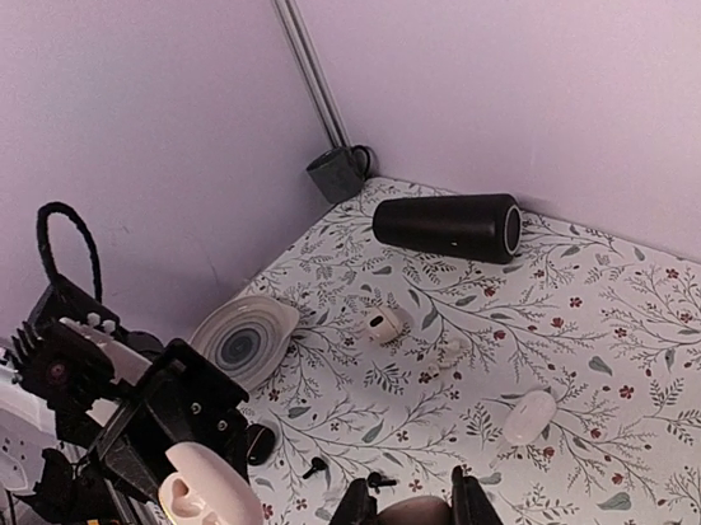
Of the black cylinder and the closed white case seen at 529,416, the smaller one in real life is the closed white case.
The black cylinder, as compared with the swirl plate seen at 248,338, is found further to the right in the image.
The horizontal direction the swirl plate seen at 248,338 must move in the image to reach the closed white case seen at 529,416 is right.
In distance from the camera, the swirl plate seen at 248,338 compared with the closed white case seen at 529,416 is farther.
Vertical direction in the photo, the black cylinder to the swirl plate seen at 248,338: down.
